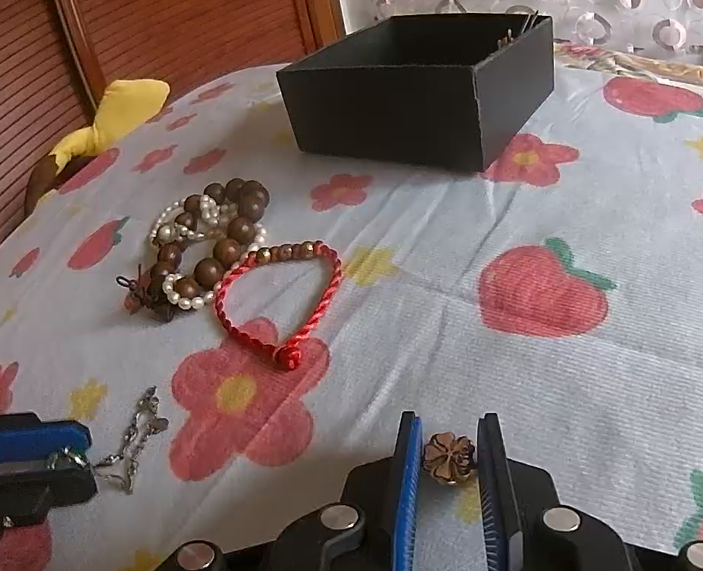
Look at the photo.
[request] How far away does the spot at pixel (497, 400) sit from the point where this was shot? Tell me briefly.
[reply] Around 13cm.
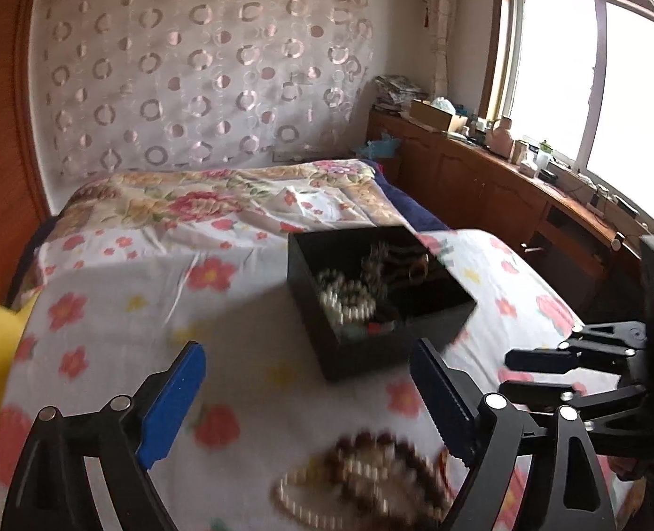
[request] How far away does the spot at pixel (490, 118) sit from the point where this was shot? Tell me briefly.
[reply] Around 157cm.
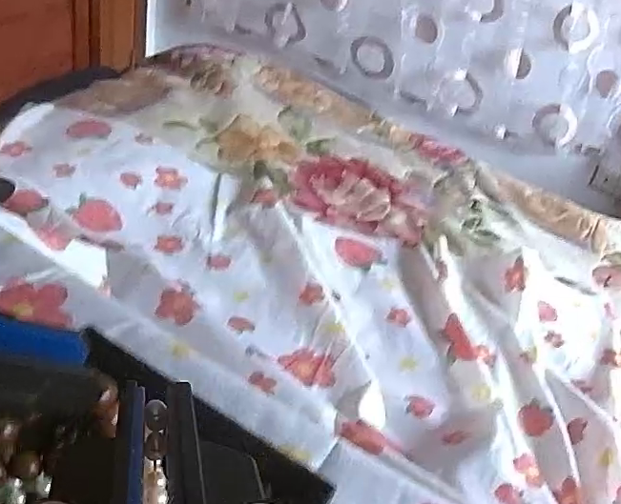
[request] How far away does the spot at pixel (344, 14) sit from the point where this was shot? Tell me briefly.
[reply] Around 189cm.
